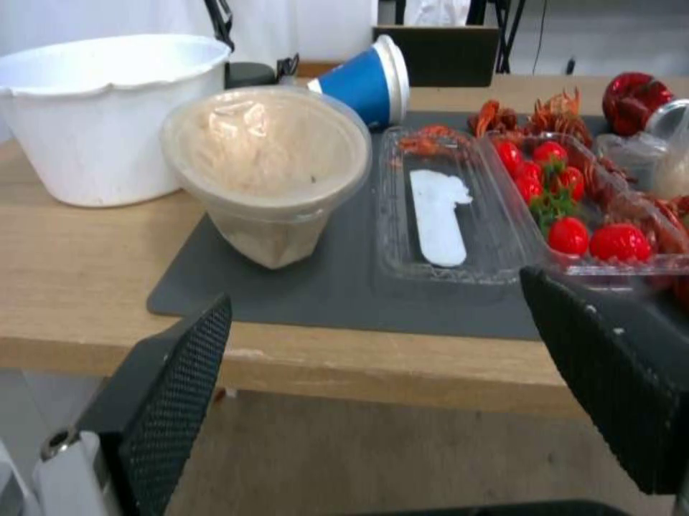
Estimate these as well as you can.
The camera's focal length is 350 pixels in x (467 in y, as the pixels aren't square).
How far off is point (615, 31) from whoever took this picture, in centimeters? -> About 245.5 centimeters from the camera.
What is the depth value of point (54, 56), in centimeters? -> Around 40.1 centimeters.
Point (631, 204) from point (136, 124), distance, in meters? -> About 0.422 meters, straight-line.
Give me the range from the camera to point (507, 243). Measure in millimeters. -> Its depth is about 265 millimeters.
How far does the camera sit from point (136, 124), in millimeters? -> The camera is 316 millimeters from point (136, 124).
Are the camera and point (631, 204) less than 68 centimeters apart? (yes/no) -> yes
